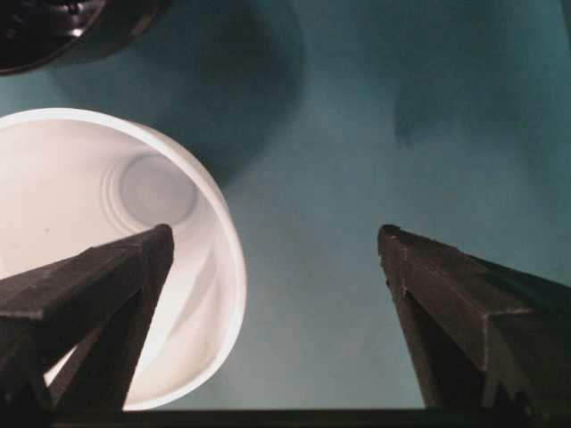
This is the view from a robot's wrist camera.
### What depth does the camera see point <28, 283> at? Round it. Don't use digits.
eight centimetres

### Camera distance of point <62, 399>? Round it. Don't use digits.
eight centimetres

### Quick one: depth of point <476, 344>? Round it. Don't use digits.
seven centimetres

